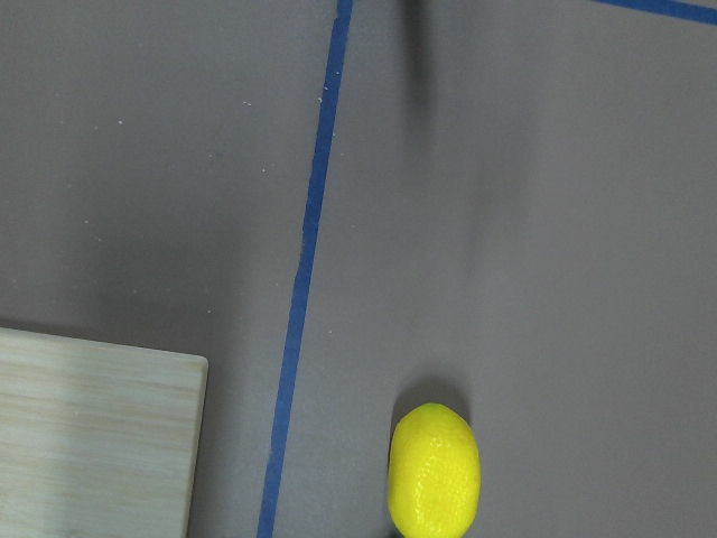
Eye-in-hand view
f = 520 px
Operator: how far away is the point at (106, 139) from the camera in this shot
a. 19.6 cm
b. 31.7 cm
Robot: b. 31.7 cm
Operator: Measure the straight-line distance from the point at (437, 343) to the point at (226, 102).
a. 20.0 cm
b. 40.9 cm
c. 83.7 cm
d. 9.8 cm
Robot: a. 20.0 cm
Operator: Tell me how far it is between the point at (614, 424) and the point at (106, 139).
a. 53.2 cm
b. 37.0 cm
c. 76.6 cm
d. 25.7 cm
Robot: b. 37.0 cm
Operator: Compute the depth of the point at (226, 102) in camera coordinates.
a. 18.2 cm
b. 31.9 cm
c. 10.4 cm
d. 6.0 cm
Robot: b. 31.9 cm
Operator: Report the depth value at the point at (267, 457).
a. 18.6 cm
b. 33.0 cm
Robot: b. 33.0 cm
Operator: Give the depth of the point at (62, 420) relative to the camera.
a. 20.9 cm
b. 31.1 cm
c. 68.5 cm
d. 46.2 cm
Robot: b. 31.1 cm
